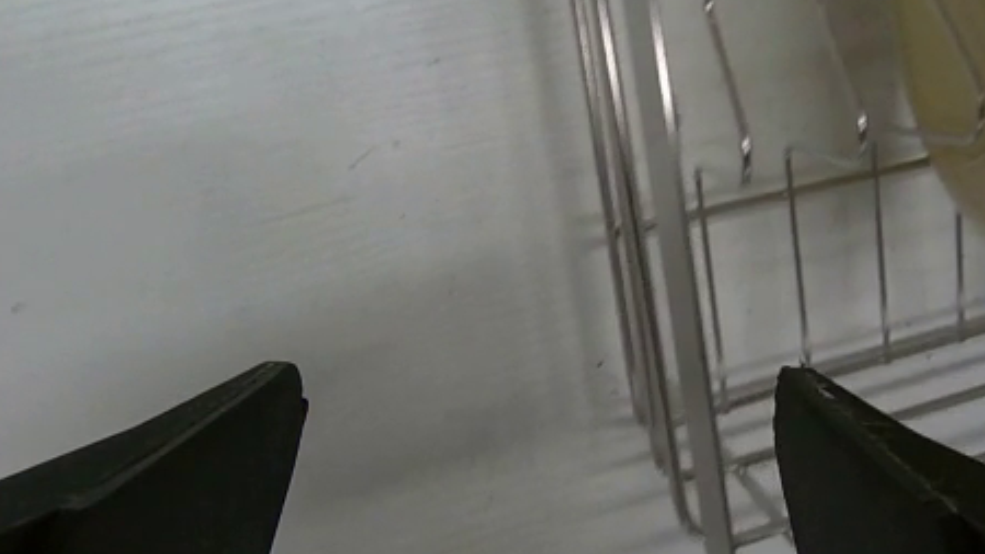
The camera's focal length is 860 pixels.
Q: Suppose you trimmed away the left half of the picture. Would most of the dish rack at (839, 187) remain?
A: Yes
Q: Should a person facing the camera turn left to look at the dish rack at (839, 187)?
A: Yes
